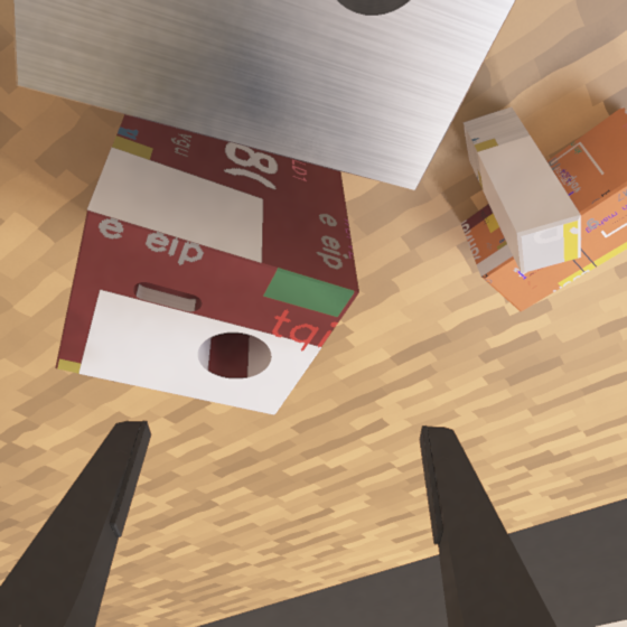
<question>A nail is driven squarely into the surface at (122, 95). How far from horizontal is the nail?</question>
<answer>90°</answer>
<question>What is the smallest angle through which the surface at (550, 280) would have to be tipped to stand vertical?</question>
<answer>90°</answer>
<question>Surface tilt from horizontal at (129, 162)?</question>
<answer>90°</answer>
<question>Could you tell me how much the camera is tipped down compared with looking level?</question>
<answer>44°</answer>
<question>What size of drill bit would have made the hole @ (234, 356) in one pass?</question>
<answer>0.8 inches</answer>
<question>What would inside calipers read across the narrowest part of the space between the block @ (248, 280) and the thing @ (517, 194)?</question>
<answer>1.6 inches</answer>
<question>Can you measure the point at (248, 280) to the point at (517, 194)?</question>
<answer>2.9 inches</answer>
